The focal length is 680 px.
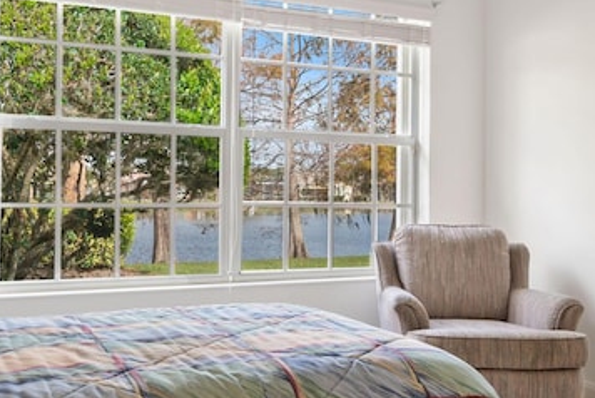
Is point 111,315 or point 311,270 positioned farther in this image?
point 311,270

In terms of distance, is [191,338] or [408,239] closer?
[191,338]

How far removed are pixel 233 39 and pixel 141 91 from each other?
0.62m

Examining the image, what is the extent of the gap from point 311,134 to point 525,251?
1.41 m

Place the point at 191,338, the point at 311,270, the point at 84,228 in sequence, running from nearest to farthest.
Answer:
the point at 191,338 → the point at 84,228 → the point at 311,270

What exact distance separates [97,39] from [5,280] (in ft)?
4.51

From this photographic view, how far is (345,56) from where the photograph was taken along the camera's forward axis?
4.32 m

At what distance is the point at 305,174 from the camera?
165 inches

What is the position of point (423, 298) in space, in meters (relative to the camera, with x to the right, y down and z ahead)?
(0.69, 0.55, 3.83)

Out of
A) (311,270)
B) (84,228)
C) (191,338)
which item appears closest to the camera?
(191,338)

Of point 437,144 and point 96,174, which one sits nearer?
point 96,174

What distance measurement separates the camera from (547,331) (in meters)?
3.35

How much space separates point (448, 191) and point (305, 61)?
128 cm

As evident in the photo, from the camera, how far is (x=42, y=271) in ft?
11.4

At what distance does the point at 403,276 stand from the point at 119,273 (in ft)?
5.20

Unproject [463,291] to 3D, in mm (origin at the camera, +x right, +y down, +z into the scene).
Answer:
(911, 513, 3872)

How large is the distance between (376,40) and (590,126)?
1313 millimetres

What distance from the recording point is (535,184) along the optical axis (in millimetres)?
4331

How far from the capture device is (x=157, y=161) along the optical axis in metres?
3.74

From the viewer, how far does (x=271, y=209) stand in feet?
13.4

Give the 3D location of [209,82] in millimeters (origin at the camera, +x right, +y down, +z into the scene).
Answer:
(-508, -670, 3874)

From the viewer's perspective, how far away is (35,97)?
3447 mm

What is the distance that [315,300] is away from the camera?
405 cm
